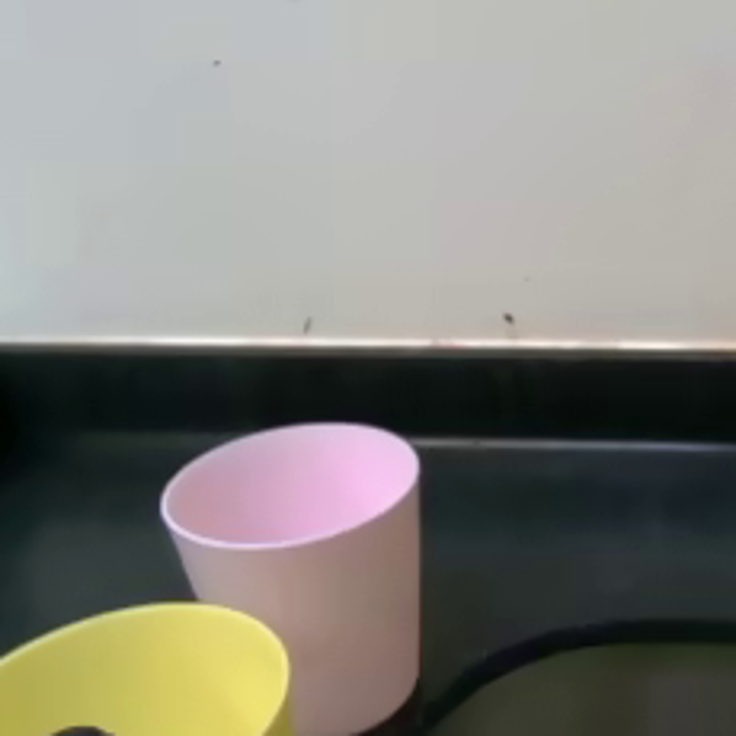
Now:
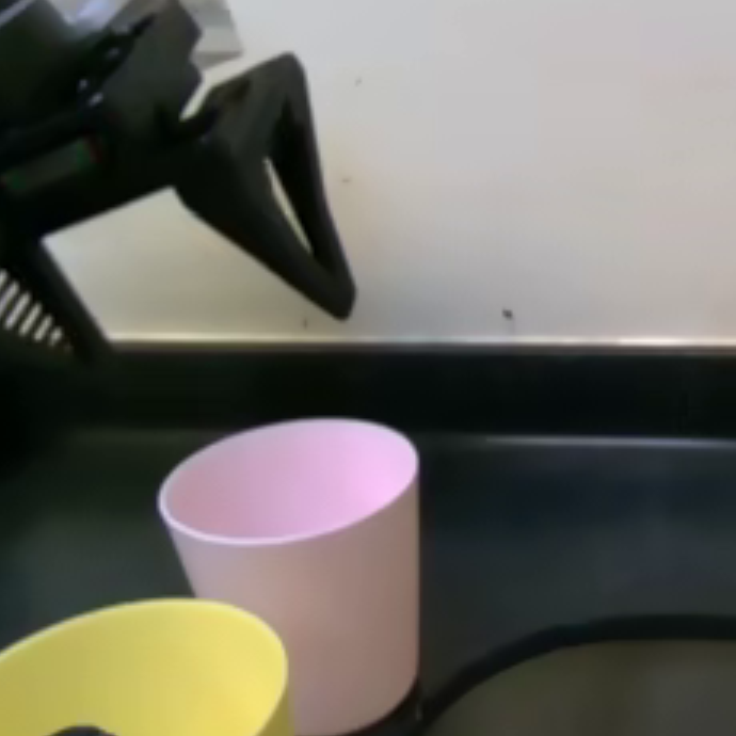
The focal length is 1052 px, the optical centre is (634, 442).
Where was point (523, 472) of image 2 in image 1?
[523, 476]
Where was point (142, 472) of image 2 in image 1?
[143, 476]
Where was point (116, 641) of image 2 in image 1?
[118, 645]
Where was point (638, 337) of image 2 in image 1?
[638, 342]
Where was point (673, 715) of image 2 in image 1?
[674, 718]
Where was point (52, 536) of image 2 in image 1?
[54, 540]
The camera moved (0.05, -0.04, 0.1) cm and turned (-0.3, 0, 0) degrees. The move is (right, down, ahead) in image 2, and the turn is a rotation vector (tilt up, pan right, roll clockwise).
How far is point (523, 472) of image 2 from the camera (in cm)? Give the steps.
Match in image 1: (523, 476)
Lens distortion: small
Corrected for the turn = (523, 476) rotated by (0.3, 0, 0) degrees = (523, 470)
Disparity in y = 470 − 472 = -2 px, too small to triangulate
Estimated depth ≈ 47.2 cm
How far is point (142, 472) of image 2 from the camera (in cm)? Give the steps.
Match in image 1: (143, 476)
Lens distortion: small
Corrected for the turn = (143, 476) rotated by (0.3, 0, 0) degrees = (143, 470)
Disparity in y = 470 − 472 = -2 px, too small to triangulate
Estimated depth ≈ 48.4 cm
